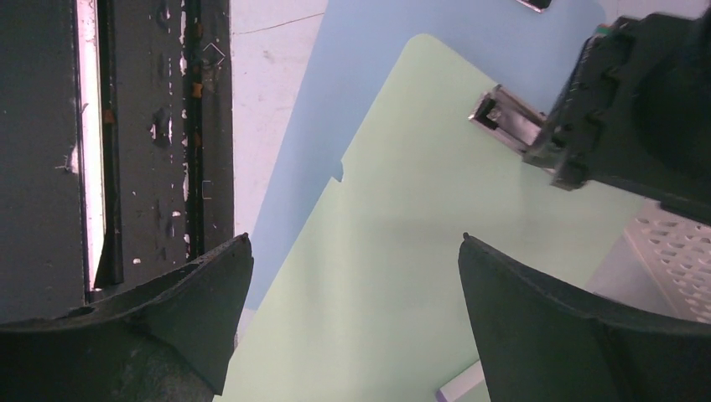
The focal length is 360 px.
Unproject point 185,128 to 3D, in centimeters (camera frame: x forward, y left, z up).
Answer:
(23.1, 11.1, 4.7)

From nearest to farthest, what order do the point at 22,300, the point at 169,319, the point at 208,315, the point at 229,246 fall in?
the point at 169,319
the point at 208,315
the point at 229,246
the point at 22,300

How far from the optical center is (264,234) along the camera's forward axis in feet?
0.820

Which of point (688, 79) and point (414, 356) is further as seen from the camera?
point (414, 356)

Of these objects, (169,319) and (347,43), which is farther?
(347,43)

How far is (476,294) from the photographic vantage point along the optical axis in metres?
0.127

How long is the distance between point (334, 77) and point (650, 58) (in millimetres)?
174

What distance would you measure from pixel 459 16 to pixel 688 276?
0.284 m

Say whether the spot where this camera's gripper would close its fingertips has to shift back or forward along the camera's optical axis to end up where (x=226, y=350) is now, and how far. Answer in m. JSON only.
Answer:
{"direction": "back", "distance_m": 0.030}

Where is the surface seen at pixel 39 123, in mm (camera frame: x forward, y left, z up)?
(209, 186, 45)

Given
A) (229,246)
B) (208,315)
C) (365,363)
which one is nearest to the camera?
(208,315)

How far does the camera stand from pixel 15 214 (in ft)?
0.689

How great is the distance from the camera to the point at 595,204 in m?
0.312

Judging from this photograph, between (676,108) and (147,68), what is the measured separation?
26.5 cm

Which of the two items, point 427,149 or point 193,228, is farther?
point 427,149

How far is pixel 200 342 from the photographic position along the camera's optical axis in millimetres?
99

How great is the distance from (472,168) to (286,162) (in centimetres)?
14.2

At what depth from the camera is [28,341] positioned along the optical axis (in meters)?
0.048

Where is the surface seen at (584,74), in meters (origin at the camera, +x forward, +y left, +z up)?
(0.154, -0.097, 0.054)

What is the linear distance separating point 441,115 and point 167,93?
18.8 centimetres

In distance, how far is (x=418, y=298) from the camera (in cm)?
28.0

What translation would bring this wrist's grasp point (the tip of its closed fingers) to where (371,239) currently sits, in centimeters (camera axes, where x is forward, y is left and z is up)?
(11.8, -1.1, -1.2)

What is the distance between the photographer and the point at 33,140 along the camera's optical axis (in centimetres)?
20.9

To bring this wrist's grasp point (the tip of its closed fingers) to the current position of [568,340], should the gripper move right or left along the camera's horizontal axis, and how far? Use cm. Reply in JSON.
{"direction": "right", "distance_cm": 4.4}

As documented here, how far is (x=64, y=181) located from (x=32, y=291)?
7.0 centimetres

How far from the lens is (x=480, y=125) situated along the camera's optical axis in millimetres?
240

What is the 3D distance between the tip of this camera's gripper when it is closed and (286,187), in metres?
0.115
